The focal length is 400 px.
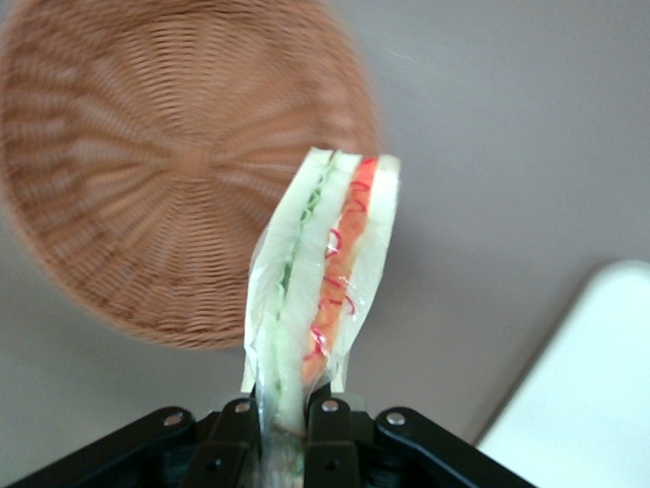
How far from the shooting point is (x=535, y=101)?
0.300 meters

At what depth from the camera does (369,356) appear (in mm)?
365

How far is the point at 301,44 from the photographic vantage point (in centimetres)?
27.0

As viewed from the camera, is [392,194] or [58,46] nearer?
[392,194]

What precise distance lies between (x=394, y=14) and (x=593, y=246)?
0.801 ft

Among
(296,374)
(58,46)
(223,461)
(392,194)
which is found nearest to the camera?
(223,461)

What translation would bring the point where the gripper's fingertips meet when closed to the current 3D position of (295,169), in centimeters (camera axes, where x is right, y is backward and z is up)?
(-1.4, -15.2, 11.6)

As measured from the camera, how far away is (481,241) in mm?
330

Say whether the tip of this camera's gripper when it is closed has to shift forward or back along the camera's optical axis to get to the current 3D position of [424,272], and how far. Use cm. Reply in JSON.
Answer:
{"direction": "forward", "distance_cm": 17.8}

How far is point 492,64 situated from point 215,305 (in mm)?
291

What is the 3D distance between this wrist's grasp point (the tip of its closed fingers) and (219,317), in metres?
0.179

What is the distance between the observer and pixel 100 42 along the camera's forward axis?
301 mm

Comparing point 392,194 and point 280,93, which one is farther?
point 280,93

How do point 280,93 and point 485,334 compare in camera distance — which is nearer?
point 280,93

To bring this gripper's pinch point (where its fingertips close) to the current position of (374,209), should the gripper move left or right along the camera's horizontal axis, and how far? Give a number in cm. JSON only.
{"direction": "right", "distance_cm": 3.0}

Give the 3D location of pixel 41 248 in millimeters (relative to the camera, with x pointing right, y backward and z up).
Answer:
(-231, -315, 1)

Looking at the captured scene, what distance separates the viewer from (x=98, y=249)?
341mm

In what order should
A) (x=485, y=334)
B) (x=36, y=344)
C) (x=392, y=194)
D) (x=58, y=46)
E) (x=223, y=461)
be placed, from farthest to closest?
(x=36, y=344) > (x=485, y=334) > (x=58, y=46) > (x=392, y=194) > (x=223, y=461)

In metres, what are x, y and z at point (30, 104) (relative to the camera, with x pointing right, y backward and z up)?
(-0.228, -0.300, 0.111)

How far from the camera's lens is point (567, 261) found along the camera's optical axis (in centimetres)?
32.8

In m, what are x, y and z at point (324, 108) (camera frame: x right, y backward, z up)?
(-0.002, -0.292, 0.104)

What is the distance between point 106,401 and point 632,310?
1.645 ft

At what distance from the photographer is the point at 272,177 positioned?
0.320m

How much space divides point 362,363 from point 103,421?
279mm

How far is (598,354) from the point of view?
34.3 cm

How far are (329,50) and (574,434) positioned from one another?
1.292 ft

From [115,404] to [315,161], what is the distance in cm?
37.2
